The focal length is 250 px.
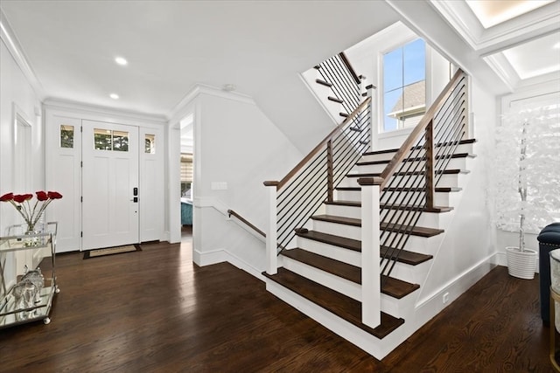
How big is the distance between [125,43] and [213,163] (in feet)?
5.52

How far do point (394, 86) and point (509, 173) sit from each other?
7.61 feet

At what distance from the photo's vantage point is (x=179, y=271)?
333cm

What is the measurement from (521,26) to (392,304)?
8.52 feet

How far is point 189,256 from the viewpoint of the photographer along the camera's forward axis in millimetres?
4023

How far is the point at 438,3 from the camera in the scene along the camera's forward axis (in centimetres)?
189

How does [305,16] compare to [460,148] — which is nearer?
[305,16]

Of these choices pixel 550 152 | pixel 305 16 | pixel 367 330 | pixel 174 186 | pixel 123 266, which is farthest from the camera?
pixel 174 186

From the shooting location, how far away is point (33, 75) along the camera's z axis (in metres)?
3.16

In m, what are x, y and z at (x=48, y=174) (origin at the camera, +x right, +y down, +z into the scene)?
(-3.74, -0.20, 4.04)

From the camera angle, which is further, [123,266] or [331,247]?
[123,266]

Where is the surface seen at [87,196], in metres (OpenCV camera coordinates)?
(-3.36, 0.17, 4.37)

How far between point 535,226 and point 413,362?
2400 mm

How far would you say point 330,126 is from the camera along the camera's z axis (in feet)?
12.6

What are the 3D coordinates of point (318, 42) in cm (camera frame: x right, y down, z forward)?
(39, -146, 252)

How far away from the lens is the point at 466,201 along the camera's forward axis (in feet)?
8.34

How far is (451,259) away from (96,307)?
3358mm

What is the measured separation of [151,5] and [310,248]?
8.68 ft

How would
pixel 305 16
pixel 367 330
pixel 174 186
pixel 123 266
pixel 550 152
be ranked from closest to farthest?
pixel 367 330
pixel 305 16
pixel 550 152
pixel 123 266
pixel 174 186

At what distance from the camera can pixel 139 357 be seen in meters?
1.68

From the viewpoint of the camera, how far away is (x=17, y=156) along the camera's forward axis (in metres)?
3.03

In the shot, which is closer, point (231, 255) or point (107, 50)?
point (107, 50)

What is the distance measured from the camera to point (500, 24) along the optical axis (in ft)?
7.32
